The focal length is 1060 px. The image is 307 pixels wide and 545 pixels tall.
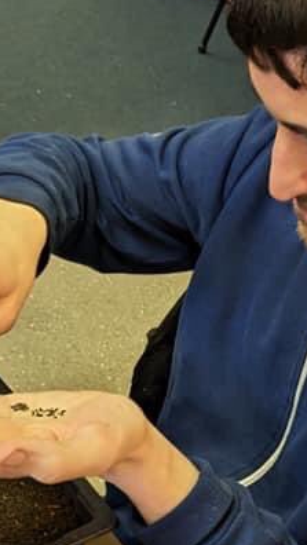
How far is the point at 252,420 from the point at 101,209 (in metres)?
0.28

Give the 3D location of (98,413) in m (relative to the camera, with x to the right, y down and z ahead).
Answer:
(-0.03, 0.09, 0.66)

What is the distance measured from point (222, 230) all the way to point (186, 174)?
85 mm

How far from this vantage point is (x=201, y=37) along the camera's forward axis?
3.38 meters

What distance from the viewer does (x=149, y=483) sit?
67cm

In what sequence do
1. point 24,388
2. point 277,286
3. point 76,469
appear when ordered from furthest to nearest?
1. point 24,388
2. point 277,286
3. point 76,469

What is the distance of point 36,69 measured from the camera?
3.10 meters

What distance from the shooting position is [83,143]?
1.08 metres

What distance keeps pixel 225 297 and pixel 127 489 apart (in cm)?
33

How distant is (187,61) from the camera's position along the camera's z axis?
10.6 feet

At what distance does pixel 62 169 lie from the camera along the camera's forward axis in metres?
1.02

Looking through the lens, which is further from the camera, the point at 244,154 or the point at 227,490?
the point at 244,154

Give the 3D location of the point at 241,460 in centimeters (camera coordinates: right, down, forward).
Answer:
(8, 17, 93)

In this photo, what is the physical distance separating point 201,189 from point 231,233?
0.24 feet

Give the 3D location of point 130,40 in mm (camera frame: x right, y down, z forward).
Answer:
(-73, -715, 3311)

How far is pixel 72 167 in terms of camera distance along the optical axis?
40.9 inches

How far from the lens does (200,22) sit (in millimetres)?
3478

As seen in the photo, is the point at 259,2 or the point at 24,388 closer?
the point at 259,2

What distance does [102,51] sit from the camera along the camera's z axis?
3225 mm

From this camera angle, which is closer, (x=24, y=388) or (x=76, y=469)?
(x=76, y=469)

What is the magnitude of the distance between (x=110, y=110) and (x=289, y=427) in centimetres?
210

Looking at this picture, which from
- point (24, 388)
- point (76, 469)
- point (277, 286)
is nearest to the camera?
point (76, 469)

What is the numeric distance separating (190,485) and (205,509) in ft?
0.06
